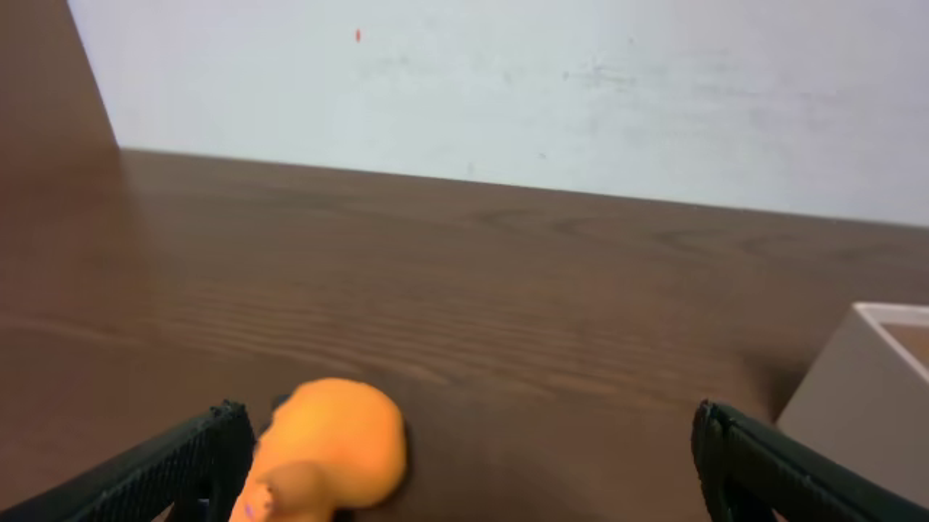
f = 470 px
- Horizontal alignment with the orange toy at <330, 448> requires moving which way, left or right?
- left
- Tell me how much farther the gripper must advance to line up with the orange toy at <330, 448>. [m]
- 0.082 m
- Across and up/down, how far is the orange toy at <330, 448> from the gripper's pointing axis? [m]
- left by 0.062 m, down by 0.096 m
